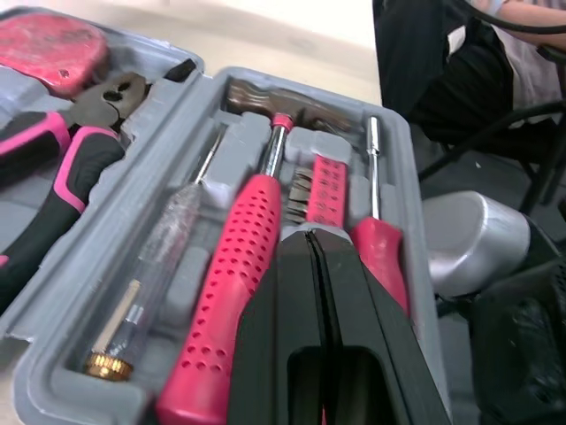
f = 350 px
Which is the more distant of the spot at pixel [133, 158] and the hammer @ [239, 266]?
The spot at pixel [133, 158]
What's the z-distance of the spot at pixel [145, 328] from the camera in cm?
11.1 cm
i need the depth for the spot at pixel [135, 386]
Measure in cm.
9.6 cm
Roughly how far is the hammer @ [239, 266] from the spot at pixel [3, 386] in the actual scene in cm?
7.6 cm
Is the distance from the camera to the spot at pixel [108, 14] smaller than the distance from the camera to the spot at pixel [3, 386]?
No
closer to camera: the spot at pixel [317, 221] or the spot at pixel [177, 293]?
The spot at pixel [177, 293]
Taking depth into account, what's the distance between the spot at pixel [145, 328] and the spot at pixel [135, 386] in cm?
1.9 cm
